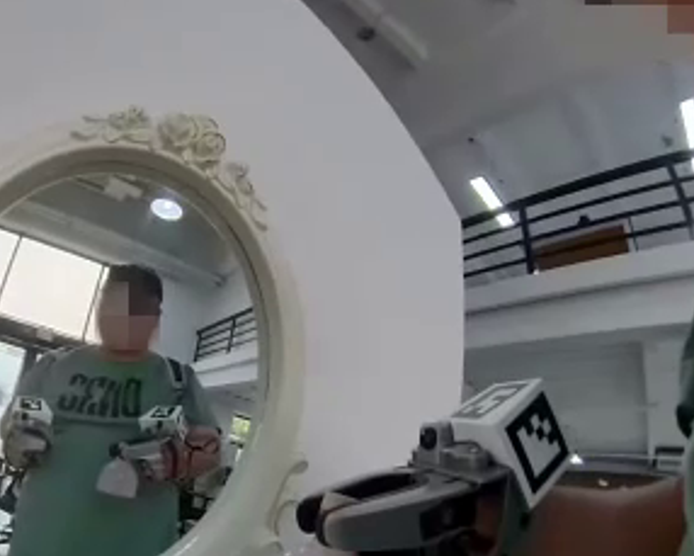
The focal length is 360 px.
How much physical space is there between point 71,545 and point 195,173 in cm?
52.8

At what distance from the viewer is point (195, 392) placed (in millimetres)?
446

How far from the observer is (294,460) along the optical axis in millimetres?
487

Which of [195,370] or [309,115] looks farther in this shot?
[309,115]

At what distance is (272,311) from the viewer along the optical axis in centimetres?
56.4

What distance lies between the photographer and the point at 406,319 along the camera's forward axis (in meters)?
0.872

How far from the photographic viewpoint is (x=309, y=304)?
0.620 meters

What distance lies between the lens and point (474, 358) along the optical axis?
11.194 feet

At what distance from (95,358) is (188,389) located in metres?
0.133

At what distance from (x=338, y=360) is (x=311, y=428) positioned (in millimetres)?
136

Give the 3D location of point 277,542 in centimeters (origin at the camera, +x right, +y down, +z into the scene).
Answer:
(-7.2, 36.9, 43.0)

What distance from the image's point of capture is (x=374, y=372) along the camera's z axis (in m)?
0.726

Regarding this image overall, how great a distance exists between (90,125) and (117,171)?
0.073 m

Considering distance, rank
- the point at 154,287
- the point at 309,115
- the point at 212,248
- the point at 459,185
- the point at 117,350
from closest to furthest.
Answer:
the point at 117,350, the point at 154,287, the point at 212,248, the point at 309,115, the point at 459,185

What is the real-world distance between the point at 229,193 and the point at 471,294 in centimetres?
312.1

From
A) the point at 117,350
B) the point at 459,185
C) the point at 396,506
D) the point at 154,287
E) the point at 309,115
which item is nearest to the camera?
the point at 396,506

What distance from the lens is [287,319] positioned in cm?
56.0

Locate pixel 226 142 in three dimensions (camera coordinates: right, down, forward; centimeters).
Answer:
(-17.3, -22.3, 58.6)

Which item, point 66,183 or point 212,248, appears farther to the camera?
point 212,248

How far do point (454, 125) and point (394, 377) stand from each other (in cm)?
486.8

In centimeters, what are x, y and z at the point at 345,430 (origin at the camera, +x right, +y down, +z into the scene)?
(1.0, 25.8, 61.7)

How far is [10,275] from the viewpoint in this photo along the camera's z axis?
1.025 feet

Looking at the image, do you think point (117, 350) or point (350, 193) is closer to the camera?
point (117, 350)
